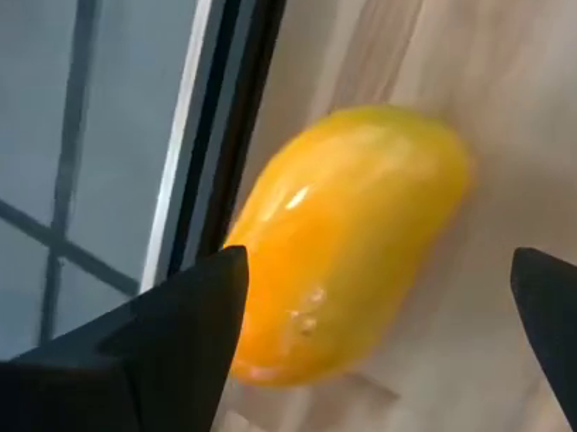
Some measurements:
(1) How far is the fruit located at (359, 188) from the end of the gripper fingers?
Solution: 28 mm
